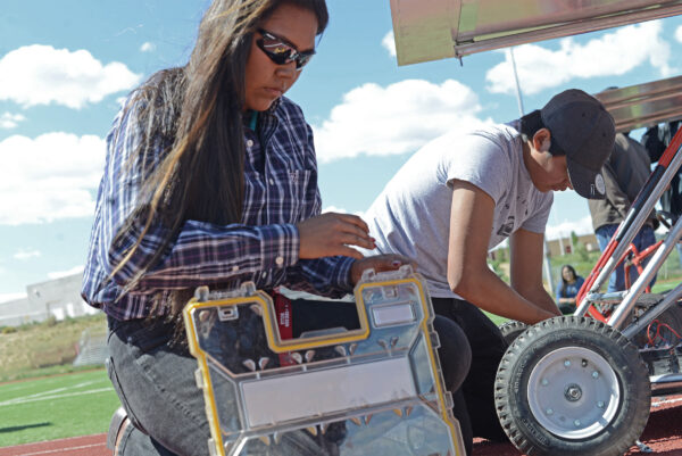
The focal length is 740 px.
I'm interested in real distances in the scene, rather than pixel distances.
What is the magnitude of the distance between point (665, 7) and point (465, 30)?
31.0 inches

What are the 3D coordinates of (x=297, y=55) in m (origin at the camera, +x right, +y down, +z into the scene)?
(-0.11, -0.43, 1.82)

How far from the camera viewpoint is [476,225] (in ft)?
8.30

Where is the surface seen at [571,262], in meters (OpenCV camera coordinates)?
(14.06, 2.08, 45.19)

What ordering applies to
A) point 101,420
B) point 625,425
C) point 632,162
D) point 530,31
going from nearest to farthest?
1. point 625,425
2. point 530,31
3. point 632,162
4. point 101,420

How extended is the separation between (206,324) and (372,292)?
34 centimetres

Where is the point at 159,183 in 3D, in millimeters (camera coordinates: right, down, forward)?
(-379, -93, 1547)

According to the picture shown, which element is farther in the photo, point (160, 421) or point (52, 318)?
point (52, 318)

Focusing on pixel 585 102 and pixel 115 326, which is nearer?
pixel 115 326

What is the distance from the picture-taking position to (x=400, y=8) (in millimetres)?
2453

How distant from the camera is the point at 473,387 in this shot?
3080mm

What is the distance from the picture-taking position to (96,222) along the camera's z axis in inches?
69.2

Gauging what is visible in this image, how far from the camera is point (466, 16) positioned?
275 centimetres

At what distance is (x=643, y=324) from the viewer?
280cm

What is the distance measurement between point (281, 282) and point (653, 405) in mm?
2698

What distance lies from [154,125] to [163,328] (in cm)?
46

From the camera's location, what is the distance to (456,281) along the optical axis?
2549 mm

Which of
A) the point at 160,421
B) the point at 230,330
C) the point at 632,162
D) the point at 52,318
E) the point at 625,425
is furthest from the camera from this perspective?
the point at 52,318

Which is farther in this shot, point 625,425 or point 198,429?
point 625,425

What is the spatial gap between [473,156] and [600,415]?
3.18ft

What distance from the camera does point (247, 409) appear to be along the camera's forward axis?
135 centimetres

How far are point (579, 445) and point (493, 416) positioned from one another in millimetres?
756

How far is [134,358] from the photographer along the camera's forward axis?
173 cm
